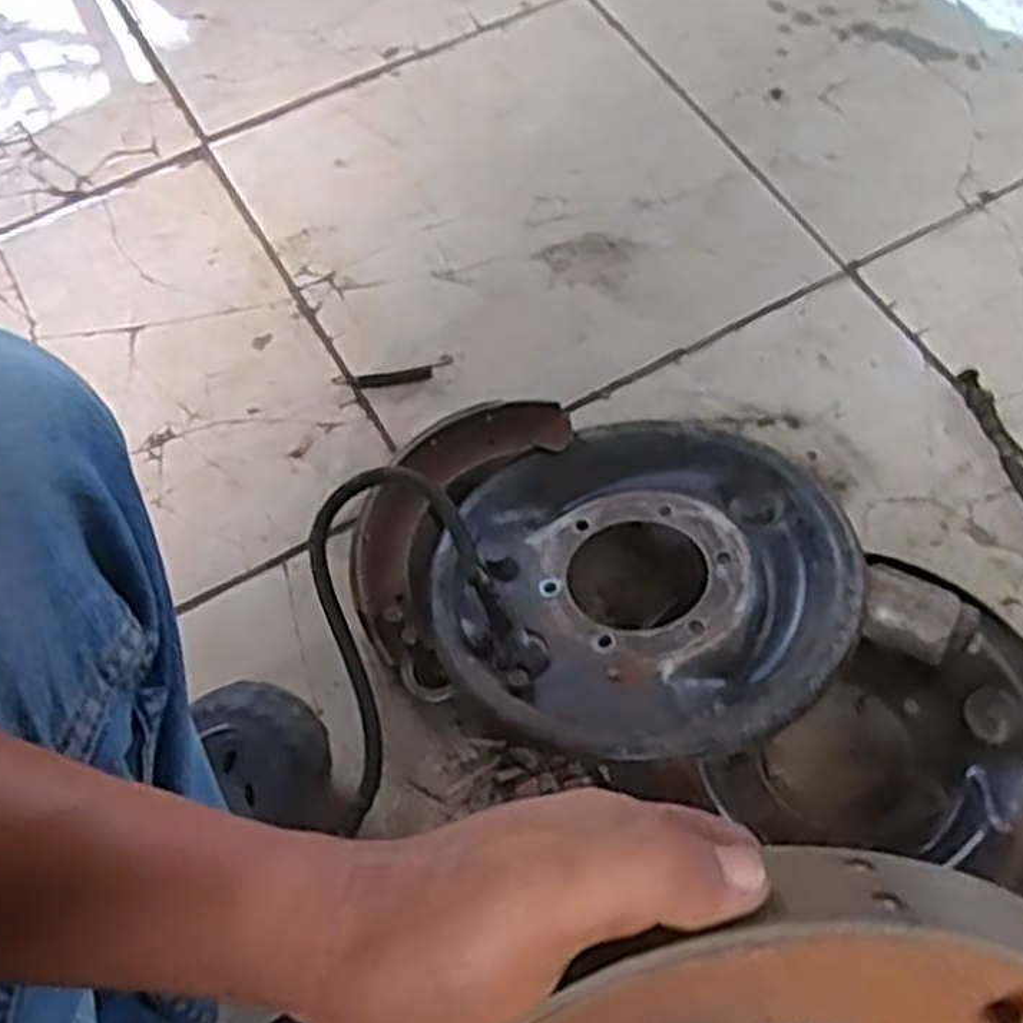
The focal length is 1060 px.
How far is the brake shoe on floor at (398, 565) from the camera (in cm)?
77.5
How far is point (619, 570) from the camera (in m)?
0.685
